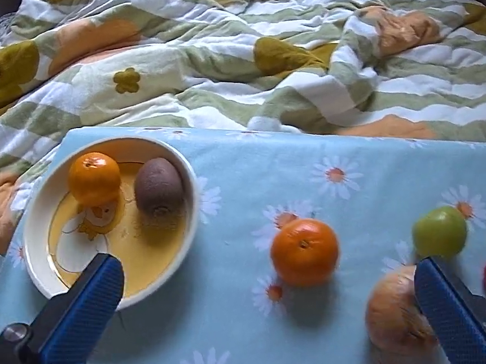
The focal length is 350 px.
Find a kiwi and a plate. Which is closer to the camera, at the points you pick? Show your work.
Kiwi: pixel (160, 185), depth ≈ 31.8 cm
Plate: pixel (40, 261), depth ≈ 28.8 cm
Compare the depths: 28.8 < 31.8
Closer to the camera: plate
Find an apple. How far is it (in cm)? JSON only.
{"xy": [439, 232], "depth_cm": 27.0}
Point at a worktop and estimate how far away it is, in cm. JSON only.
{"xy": [220, 318], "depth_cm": 27.8}
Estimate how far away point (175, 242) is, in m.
0.316
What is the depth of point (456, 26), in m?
0.869
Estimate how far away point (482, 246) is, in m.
0.298
